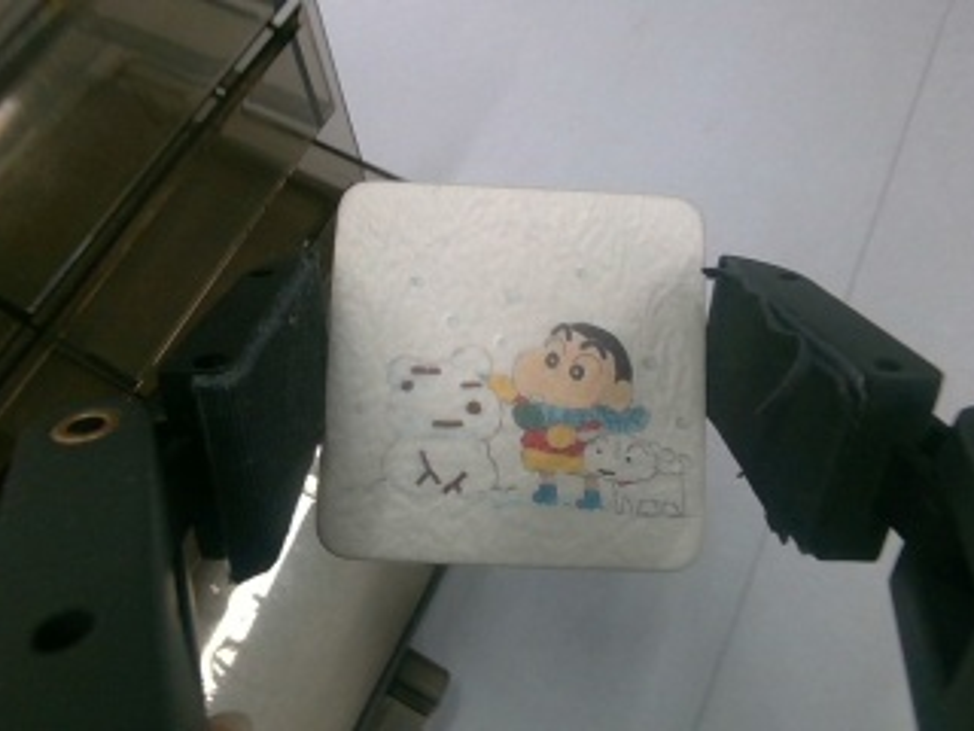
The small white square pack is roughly 5 cm across.
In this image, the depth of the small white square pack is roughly 9 cm.
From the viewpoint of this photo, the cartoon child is 9 cm away.
